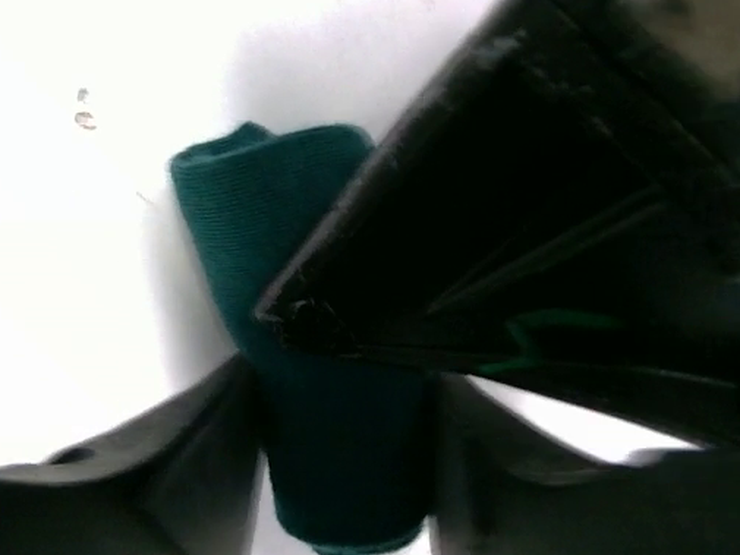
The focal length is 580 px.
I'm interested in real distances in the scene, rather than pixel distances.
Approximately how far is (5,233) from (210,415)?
0.235 ft

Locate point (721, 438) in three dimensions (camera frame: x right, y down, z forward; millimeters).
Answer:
(47, 22, 77)

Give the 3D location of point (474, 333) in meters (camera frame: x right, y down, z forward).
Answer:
(0.017, 0.009, 0.095)

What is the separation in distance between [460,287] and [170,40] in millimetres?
86

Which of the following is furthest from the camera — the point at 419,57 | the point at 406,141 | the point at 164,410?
the point at 419,57

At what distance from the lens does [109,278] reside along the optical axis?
135 mm

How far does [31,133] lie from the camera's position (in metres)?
0.12

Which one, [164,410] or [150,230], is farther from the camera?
[150,230]

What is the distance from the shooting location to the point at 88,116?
0.12 meters

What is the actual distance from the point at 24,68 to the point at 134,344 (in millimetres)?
66

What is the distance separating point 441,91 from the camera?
0.06m

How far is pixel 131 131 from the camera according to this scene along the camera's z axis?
0.13 metres

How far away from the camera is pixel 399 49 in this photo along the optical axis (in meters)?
0.14

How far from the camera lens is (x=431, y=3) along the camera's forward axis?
0.14m

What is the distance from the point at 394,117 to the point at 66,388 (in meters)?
0.10

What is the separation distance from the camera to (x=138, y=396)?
5.69 inches

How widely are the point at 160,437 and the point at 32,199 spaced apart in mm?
74

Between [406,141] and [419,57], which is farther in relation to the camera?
[419,57]

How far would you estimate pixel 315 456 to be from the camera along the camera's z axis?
121 mm

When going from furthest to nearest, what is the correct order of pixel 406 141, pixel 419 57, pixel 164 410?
pixel 419 57, pixel 164 410, pixel 406 141

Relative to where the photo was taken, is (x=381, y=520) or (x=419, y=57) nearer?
(x=381, y=520)

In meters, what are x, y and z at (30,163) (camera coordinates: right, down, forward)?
(-0.074, -0.025, 0.123)
